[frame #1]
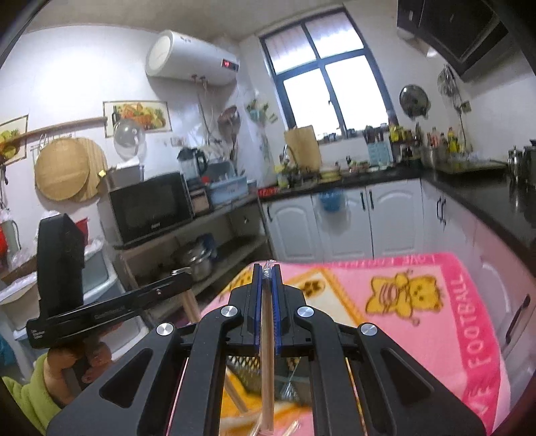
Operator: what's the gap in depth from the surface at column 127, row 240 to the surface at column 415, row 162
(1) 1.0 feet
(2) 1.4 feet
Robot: 2
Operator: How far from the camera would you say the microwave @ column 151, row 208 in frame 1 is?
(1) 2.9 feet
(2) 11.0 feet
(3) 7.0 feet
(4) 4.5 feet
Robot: 1
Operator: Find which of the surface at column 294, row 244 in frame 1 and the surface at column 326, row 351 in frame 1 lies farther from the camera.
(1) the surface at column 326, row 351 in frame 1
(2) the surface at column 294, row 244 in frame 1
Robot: 2
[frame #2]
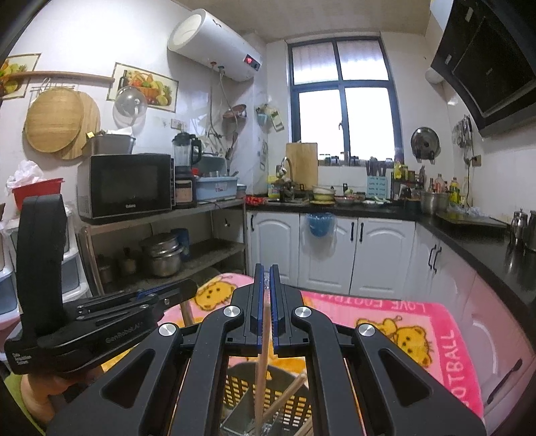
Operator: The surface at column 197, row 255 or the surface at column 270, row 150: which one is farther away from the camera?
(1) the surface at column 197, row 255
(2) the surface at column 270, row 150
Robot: 2
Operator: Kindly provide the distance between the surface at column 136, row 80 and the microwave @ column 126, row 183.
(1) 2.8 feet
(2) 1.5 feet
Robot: 1
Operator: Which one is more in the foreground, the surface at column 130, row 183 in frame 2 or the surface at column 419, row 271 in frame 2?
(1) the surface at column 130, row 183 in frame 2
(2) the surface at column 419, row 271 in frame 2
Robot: 1
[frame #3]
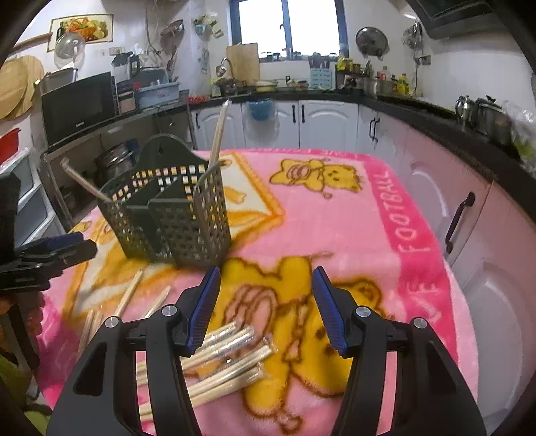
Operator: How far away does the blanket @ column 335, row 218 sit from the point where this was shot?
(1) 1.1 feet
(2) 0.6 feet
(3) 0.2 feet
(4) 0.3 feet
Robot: 1
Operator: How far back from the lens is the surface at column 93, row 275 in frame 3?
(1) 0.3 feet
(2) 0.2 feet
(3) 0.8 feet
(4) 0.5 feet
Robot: 3
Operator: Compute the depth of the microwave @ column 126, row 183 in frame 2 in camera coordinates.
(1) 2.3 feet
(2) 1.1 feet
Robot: 1
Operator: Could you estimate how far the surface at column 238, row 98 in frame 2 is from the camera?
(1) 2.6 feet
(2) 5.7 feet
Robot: 2
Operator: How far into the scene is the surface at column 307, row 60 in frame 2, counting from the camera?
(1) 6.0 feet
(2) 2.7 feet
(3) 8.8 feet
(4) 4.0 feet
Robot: 1
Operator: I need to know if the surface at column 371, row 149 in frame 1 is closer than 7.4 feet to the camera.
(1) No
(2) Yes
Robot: 2
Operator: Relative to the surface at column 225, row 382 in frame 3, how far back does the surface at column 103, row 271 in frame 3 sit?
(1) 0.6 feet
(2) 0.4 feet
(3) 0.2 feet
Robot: 2
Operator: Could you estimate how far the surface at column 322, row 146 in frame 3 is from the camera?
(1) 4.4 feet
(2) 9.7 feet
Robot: 1
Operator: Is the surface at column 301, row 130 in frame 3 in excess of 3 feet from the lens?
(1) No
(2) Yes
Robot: 2
